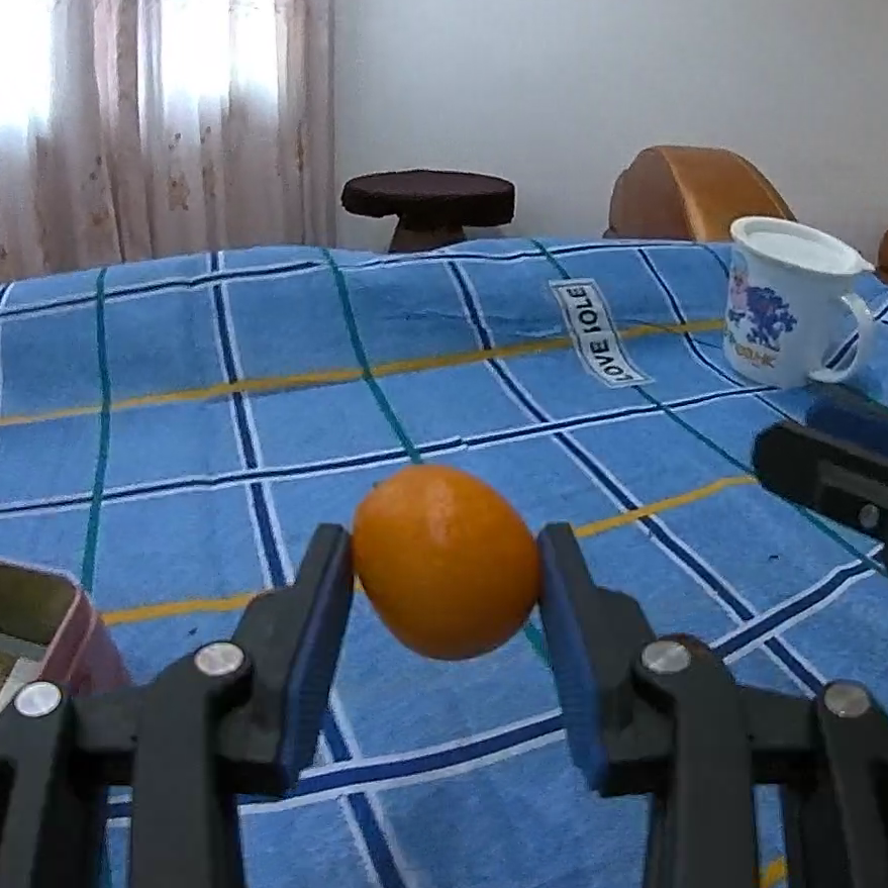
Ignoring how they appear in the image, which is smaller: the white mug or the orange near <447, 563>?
orange

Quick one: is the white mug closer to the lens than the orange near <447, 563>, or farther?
farther

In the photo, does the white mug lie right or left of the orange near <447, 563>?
right

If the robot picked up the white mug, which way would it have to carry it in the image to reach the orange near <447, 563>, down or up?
down

